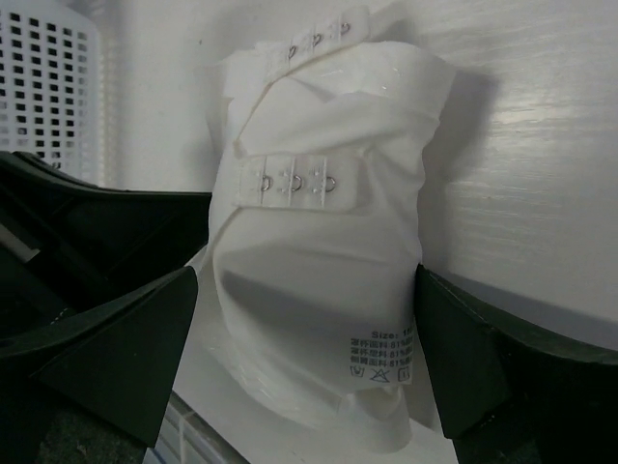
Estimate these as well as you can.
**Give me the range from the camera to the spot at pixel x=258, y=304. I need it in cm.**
13.7 cm

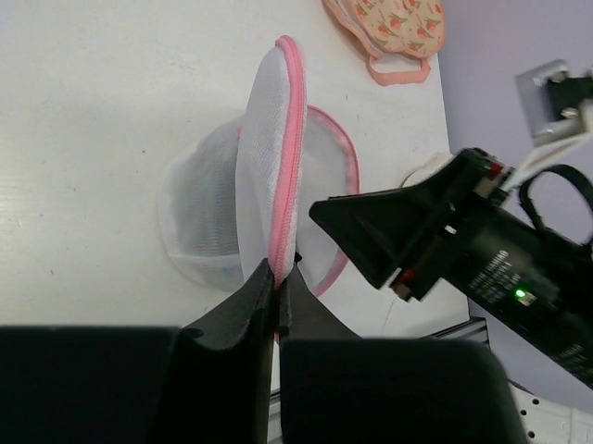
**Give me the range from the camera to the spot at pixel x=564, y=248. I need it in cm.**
20.0 cm

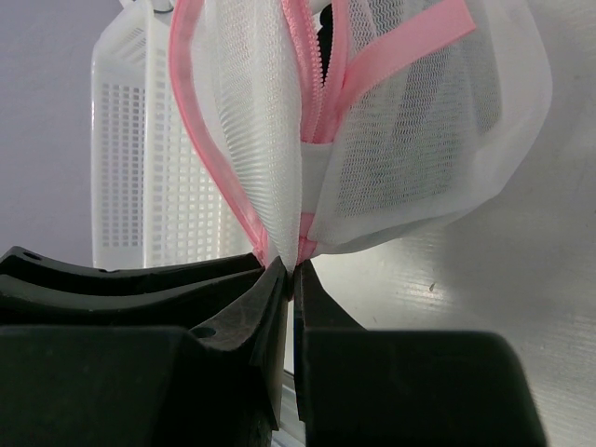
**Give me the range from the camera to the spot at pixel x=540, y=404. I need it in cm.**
19.6 cm

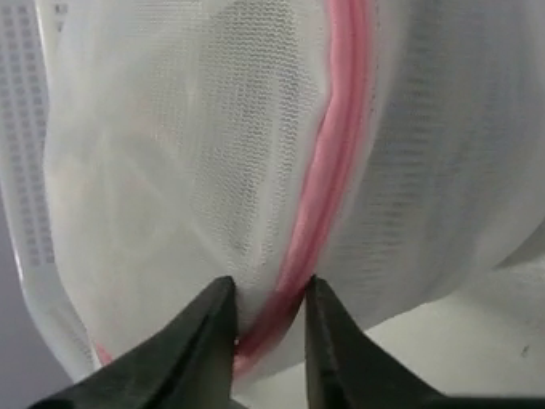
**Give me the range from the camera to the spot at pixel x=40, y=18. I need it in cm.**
37.2 cm

